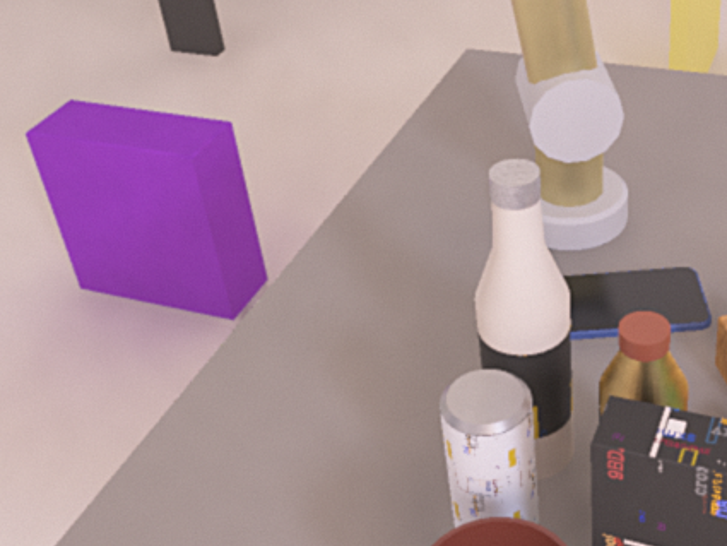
Operator: Next, the distance between the can located at x=490, y=447 and the bottle located at x=527, y=312. Measure in centimetres.
Robot: 9.2 cm
Operator: i need the depth for point x=505, y=461
Measure in centimetres.
Robot: 61.8 cm
Operator: I'd like the distance from the camera to the bottle located at x=527, y=312. Measure in centimetres.
Robot: 65.6 cm
Operator: Which one is less deep in the scene, the can located at x=490, y=447 or point x=363, y=274?
Robot: the can located at x=490, y=447
Operator: How distant is point x=505, y=461 from point x=144, y=341? Measure in centimetres.
Robot: 135.2 cm
Operator: Less than 40 cm from the camera: is that where point x=539, y=60 is? (Y/N)
Robot: N
Operator: Estimate the distance that separates point x=363, y=274 and point x=604, y=276. Measure in centimetres.
Robot: 21.0 cm
